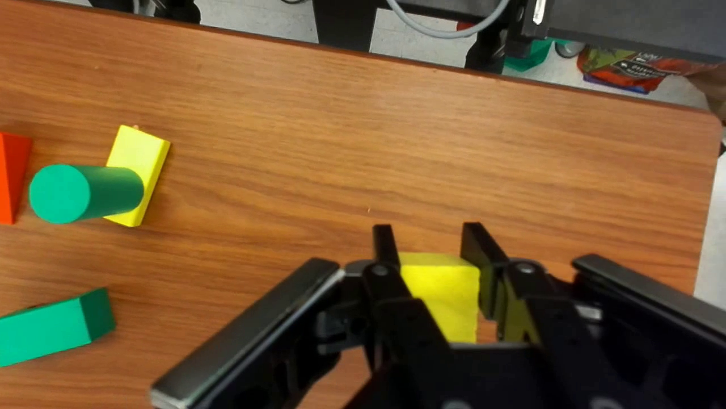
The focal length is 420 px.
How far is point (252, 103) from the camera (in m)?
0.301
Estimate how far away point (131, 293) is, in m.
0.308
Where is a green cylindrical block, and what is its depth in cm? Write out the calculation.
Pixel: (76, 192)
Edge pixels: (86, 166), (86, 218)
Size in pixels = 218 - 166 = 52 px
Real size: about 2.7 cm
Distance = focal length * real size / size in pixels = 420 * 2.7 / 52 = 21.8 cm
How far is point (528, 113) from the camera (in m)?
0.310
